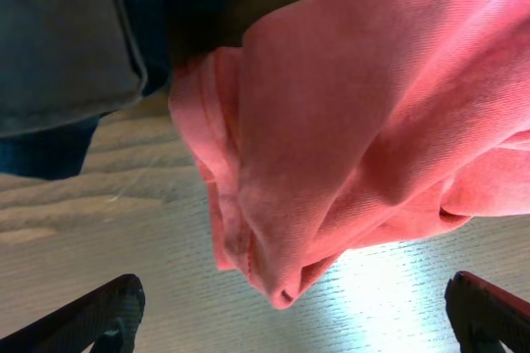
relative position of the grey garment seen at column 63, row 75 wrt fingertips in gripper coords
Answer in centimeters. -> left 3.8 cm, up 6.4 cm, back 1.5 cm
